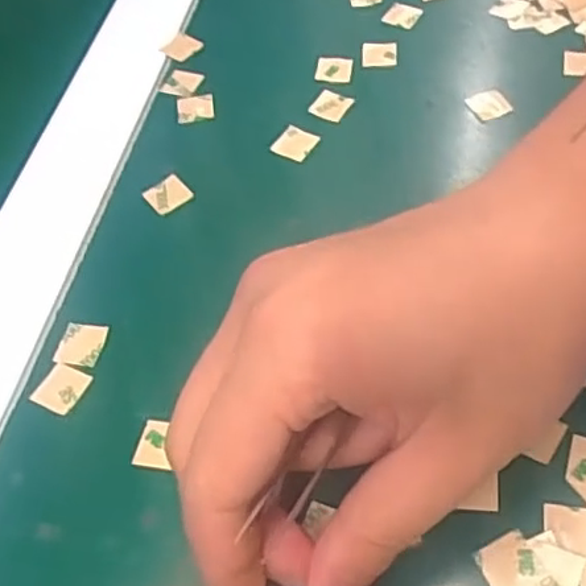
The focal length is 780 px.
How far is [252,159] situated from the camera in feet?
1.050

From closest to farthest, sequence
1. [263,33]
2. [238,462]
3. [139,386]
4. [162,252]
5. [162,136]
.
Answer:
1. [238,462]
2. [139,386]
3. [162,252]
4. [162,136]
5. [263,33]

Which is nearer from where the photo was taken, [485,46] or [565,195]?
[565,195]

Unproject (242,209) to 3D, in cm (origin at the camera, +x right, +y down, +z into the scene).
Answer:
(-1.9, -3.3, 30.6)

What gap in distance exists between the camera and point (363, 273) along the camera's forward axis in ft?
0.584

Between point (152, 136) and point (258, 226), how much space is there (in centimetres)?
6.8

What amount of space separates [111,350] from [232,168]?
9.0cm

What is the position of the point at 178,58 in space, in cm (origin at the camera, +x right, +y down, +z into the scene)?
(-5.2, -10.8, 36.1)

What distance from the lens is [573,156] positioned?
0.654 ft

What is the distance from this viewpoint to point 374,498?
0.193 metres

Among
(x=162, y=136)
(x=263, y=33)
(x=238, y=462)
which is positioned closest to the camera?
(x=238, y=462)

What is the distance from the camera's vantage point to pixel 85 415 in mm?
262

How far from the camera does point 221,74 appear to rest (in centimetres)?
35.1

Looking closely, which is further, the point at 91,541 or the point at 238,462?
the point at 91,541

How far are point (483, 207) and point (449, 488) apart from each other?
70 millimetres

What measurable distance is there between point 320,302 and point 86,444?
117 mm

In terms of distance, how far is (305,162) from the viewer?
0.314m

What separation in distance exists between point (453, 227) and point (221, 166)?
150 millimetres

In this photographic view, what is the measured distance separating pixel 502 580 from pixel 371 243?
100 millimetres

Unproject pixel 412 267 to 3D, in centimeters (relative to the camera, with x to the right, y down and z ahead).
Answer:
(2.8, -0.6, 18.1)

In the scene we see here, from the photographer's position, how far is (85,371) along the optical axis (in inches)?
10.66

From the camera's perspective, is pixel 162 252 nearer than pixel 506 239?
No

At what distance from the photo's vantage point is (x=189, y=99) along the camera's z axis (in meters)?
0.341
